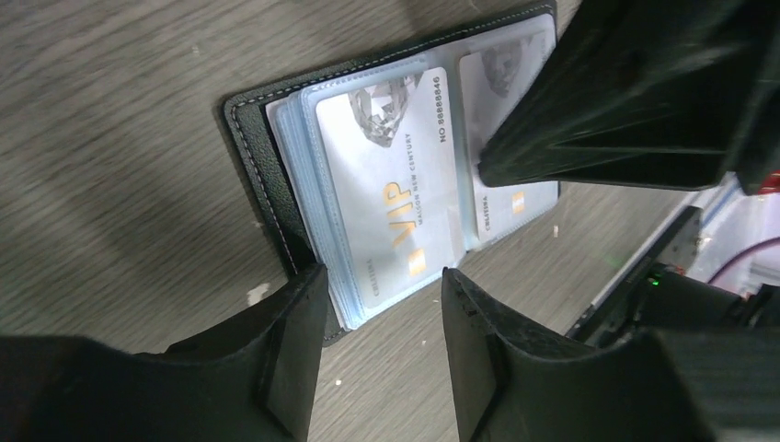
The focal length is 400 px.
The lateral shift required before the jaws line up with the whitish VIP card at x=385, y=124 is 1 millimetre to the right.
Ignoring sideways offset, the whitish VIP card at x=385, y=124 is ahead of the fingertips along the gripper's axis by 36 millimetres.
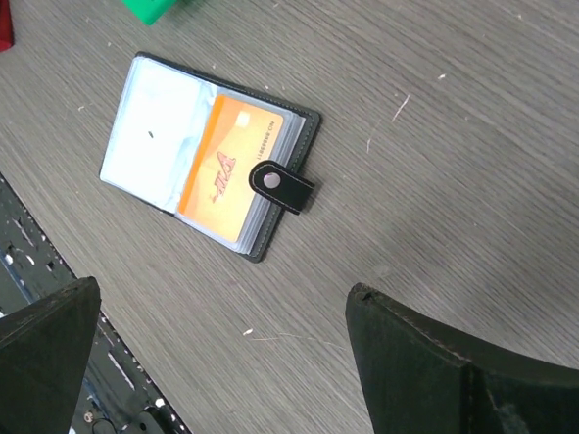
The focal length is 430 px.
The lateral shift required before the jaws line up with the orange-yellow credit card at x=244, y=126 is 13 millimetres to the right.
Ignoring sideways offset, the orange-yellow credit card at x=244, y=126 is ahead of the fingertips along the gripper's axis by 147 millimetres.
